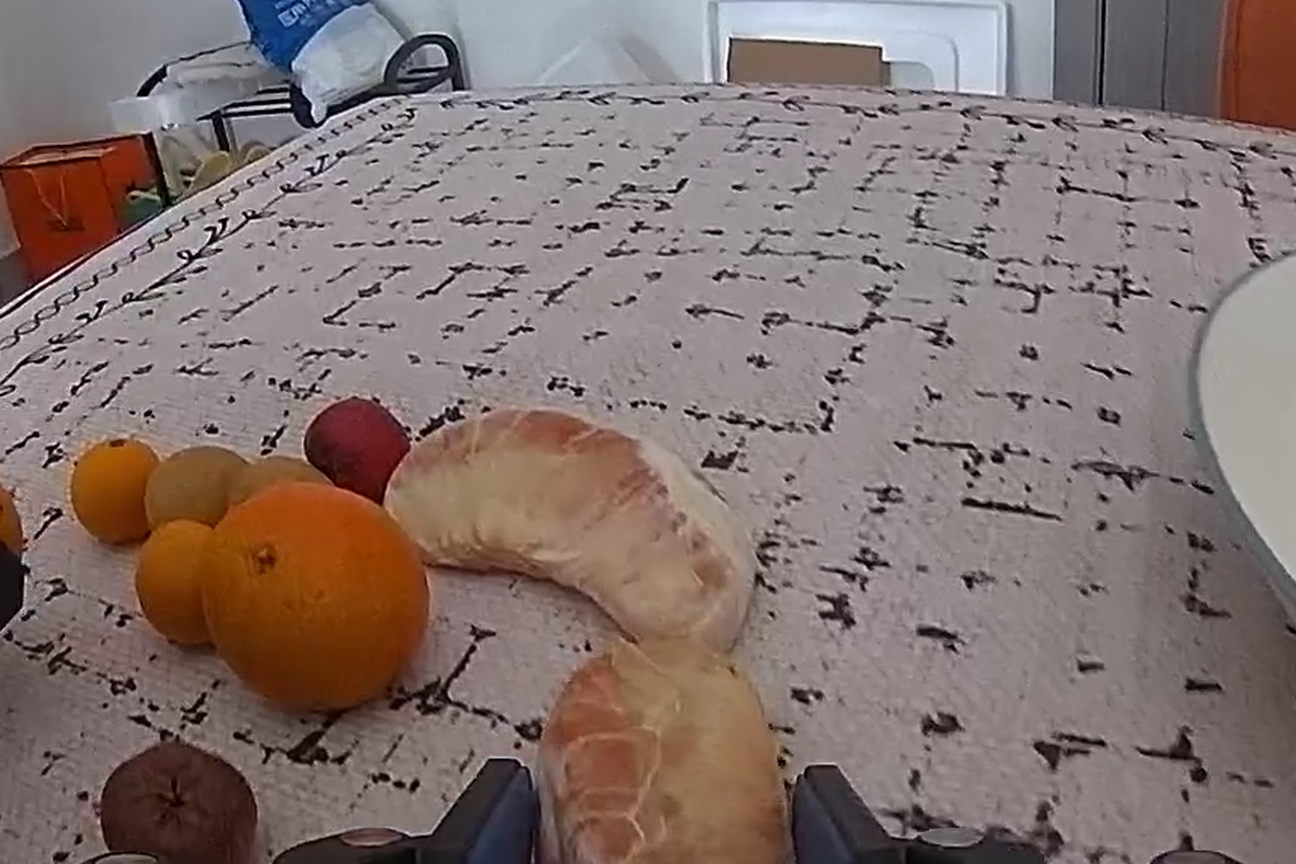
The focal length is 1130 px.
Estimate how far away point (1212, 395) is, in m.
0.185
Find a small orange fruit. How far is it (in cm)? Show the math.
Pixel: (316, 588)
Edges: (316, 486), (316, 710)
Apparent size = 710 − 486 = 224 px
Actual size ≈ 4.0 cm
Depth = focal length × actual size ÷ apparent size = 1130 × 4.0 ÷ 224 = 20.2 cm
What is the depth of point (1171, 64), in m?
1.413
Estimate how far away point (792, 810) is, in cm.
13.1
